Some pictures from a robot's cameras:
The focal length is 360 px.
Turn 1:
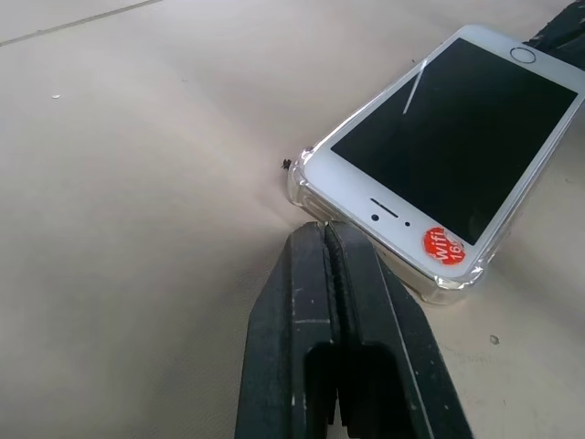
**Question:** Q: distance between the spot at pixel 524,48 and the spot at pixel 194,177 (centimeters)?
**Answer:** 15.2 cm

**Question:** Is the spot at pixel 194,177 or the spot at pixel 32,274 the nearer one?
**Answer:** the spot at pixel 32,274

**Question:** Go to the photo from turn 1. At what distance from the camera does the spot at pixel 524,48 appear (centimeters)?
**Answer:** 15.5 cm

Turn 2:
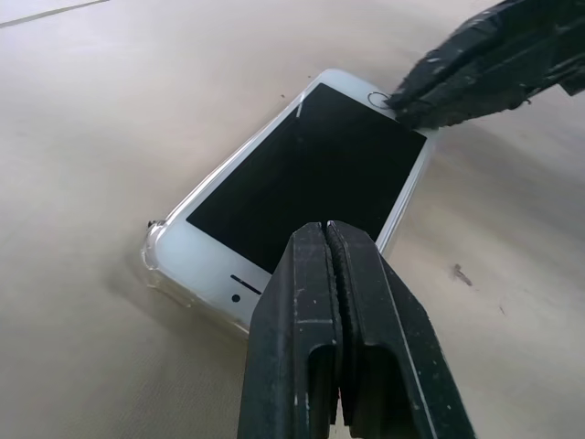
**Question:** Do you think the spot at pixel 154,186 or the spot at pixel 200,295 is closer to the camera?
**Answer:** the spot at pixel 200,295

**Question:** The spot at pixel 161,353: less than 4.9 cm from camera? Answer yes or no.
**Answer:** no

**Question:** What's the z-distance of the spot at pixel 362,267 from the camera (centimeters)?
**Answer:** 6.9 cm

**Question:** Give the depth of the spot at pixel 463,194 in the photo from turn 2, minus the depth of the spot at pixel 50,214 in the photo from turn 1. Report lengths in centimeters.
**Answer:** 4.7 cm

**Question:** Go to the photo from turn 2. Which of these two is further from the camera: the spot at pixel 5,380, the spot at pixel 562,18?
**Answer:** the spot at pixel 562,18

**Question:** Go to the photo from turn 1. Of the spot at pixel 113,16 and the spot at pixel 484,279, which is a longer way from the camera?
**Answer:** the spot at pixel 113,16

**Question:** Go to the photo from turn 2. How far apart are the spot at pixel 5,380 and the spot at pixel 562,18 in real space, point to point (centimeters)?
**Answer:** 18.1 cm

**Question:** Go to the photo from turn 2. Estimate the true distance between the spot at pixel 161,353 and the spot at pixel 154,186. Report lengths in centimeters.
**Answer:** 5.5 cm

